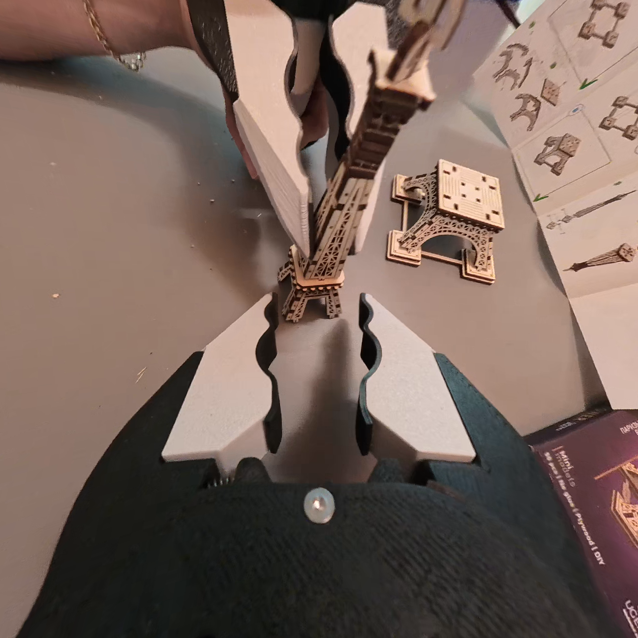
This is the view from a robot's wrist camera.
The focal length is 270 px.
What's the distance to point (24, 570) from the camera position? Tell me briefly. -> 4.2 in or so.
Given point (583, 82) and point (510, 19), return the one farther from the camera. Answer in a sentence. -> My answer is point (510, 19).
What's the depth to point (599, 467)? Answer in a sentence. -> It's about 5.7 in away.
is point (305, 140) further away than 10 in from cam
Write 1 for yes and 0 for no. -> 0
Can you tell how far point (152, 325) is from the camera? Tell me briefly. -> 6.0 in or so.
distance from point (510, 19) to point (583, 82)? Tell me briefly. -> Somewhere around 12.0 in.
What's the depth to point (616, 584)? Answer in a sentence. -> I'd say 4.9 in.
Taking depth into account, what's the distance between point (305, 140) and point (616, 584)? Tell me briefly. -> Best guess: 11.3 in.
